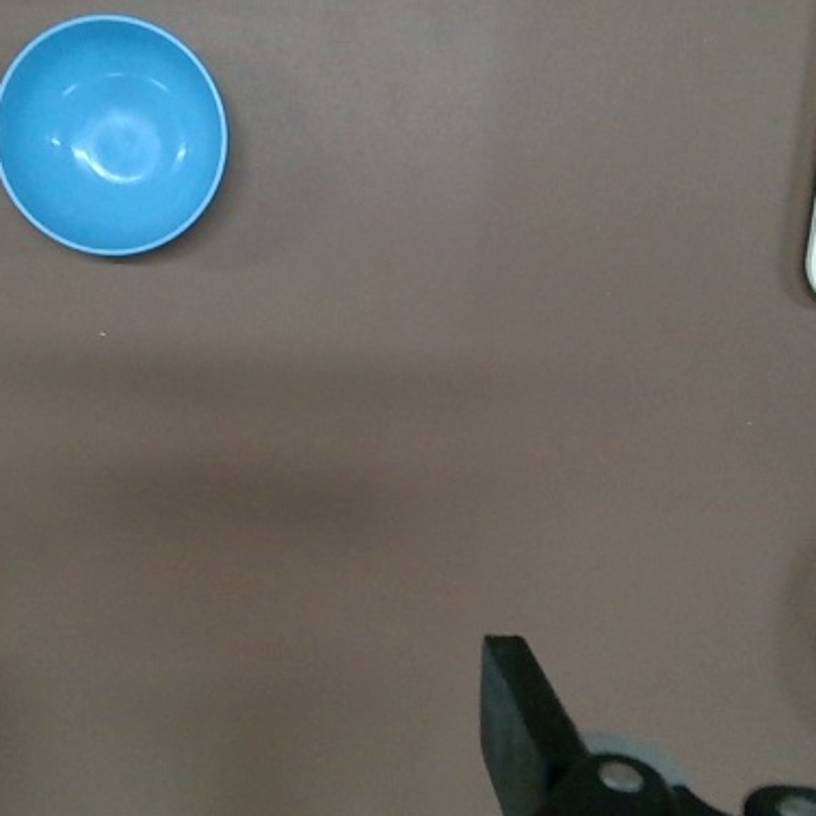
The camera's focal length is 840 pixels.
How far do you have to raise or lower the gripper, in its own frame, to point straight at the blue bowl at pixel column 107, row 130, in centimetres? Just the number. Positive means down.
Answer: -15.8
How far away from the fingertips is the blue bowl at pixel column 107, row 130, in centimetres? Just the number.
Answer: 41.4
